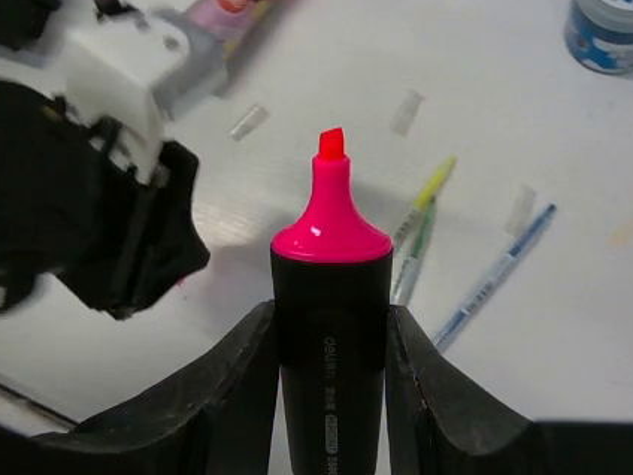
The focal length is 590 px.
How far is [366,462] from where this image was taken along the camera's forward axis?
0.15 metres

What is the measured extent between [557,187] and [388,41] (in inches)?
6.54

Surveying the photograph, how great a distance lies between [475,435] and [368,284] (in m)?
0.06

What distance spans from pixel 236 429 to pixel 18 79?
536 mm

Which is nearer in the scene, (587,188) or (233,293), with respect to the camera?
(587,188)

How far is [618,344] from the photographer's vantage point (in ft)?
1.14

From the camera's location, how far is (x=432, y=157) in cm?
40.8

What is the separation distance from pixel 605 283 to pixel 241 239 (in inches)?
9.89

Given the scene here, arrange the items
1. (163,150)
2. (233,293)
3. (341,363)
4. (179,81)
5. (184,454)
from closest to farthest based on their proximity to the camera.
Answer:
(184,454) → (341,363) → (179,81) → (163,150) → (233,293)

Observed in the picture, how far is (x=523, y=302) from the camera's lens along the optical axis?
369 millimetres

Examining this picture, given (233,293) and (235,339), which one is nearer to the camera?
(235,339)

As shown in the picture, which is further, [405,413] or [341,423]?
[341,423]

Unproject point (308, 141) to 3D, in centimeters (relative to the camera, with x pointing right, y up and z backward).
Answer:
(-0.6, 7.1, -43.8)

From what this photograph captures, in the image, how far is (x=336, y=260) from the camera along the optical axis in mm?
125

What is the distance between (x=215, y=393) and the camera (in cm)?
8.9

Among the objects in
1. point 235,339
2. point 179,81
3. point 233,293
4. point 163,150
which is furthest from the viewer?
point 233,293

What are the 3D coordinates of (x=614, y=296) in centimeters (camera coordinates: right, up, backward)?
(18.7, -3.7, -35.4)

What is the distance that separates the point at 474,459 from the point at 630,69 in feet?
1.36

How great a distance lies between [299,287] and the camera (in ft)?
0.42

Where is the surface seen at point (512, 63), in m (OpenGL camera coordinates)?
(0.139, 0.123, -0.407)

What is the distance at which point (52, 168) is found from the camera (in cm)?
19.6

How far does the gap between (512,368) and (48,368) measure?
34.2 cm

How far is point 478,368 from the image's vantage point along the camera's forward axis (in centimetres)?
36.8
